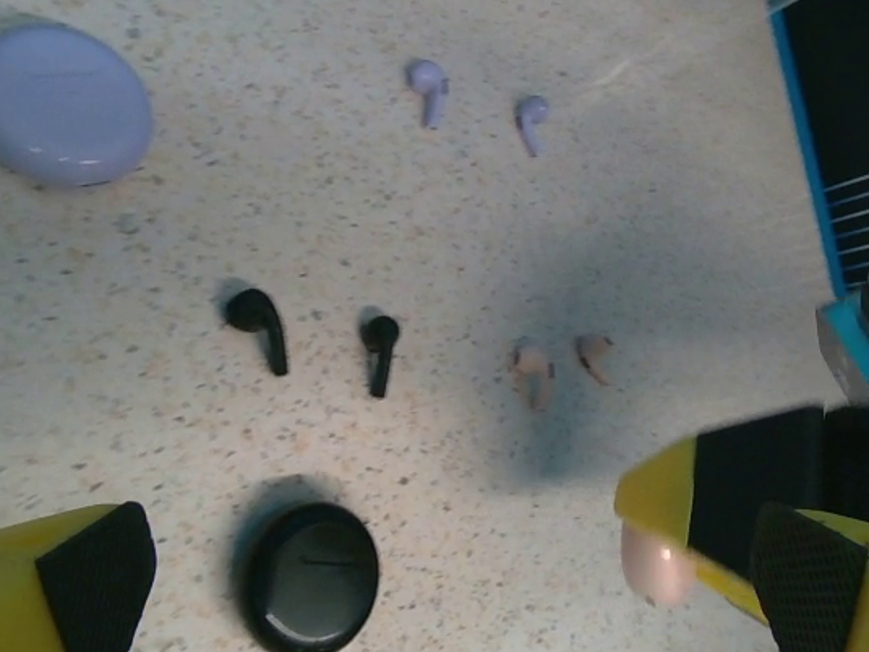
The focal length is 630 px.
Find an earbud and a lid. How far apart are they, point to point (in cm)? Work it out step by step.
Earbud: pixel (428, 78), depth ≈ 29.7 cm
Lid: pixel (60, 111), depth ≈ 18.1 cm
Gap in the image plane ≈ 11.6 cm
Depth gap = 29.7 - 18.1 = 11.6 cm
Total distance = √(gap in the image plane² + depth gap²) = √(11.6² + 11.6²) = 16.4 cm
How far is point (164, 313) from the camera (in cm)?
20.6
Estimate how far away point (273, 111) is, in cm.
25.0
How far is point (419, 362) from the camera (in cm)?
26.9
